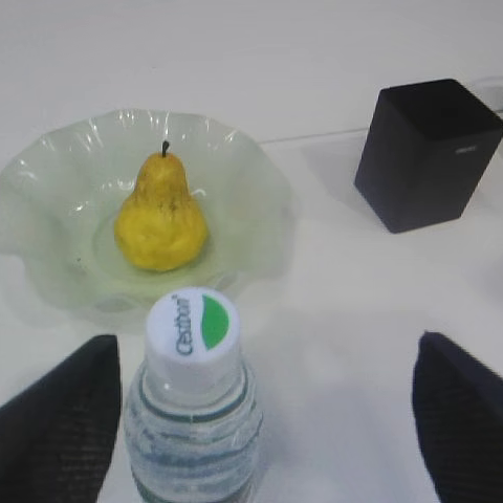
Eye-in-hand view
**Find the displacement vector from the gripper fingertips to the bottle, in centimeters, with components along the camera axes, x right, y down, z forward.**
(-2.6, 3.2, 6.5)

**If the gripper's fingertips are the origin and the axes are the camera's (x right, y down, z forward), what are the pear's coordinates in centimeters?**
(-7.1, -3.8, 24.1)

